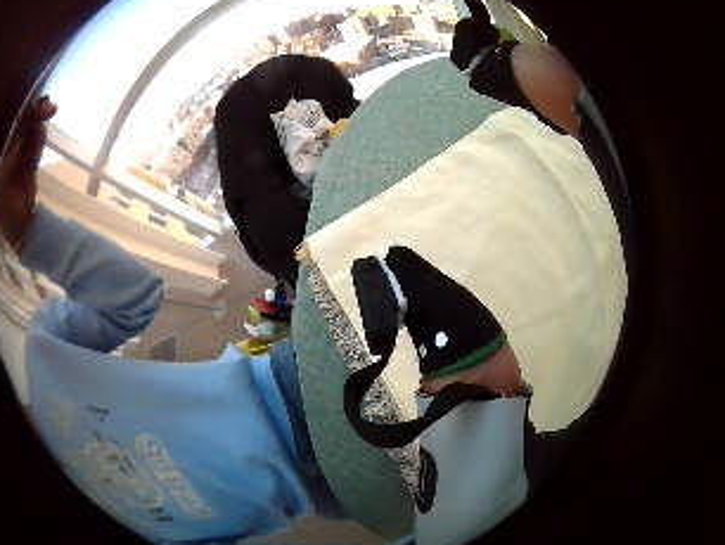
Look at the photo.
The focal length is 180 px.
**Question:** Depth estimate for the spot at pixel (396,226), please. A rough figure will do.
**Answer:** 16 cm

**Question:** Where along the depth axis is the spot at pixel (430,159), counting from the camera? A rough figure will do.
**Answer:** 18 cm

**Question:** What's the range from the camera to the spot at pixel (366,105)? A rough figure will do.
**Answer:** 24 cm

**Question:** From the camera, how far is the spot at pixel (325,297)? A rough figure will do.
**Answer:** 16 cm

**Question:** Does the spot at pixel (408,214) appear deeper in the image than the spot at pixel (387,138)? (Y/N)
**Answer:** N

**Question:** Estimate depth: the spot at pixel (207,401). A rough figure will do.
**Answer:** 16 cm

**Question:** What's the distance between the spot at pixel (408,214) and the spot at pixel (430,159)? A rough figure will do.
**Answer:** 8 cm

